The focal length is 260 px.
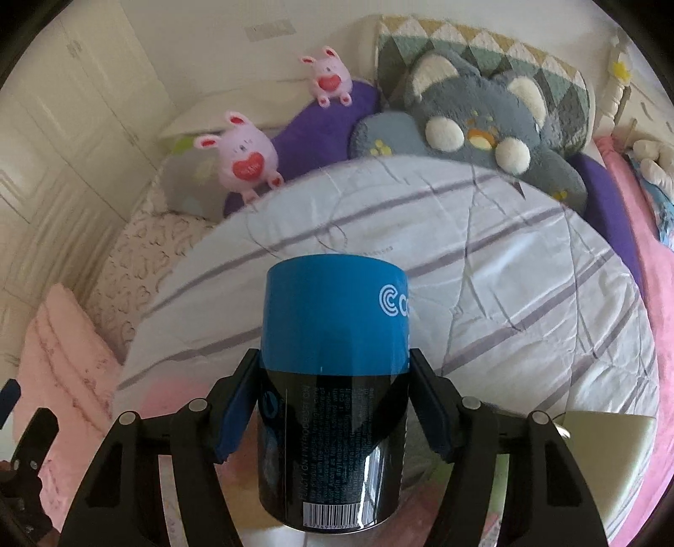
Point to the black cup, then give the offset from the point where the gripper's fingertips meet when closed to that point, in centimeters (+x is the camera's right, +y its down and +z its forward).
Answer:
[333,446], offset (-0.1, 1.5, -5.6)

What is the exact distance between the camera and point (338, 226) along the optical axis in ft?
0.669

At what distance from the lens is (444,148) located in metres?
0.530

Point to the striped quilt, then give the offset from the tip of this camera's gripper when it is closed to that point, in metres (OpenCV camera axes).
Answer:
[485, 261], offset (0.113, -0.057, 0.041)

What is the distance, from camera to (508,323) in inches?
5.77

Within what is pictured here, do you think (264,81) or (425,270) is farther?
(264,81)

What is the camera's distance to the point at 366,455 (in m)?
0.074

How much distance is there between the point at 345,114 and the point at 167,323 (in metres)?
0.601

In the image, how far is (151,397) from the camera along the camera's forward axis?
16.8cm

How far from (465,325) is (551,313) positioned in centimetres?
7.7

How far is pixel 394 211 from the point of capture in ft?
0.660

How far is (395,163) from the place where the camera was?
0.741 ft

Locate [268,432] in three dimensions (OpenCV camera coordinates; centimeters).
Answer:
(-2.3, 5.3, 8.3)

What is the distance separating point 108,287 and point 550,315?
135.8 centimetres

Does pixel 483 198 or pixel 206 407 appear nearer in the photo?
pixel 206 407

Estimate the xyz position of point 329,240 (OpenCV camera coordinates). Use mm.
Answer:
(-2, -37, 199)

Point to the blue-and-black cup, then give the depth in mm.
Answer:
(333, 379), 81 mm

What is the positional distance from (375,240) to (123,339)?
3.186ft

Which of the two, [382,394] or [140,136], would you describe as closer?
[382,394]

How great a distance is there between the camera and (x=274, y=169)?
16.37 inches
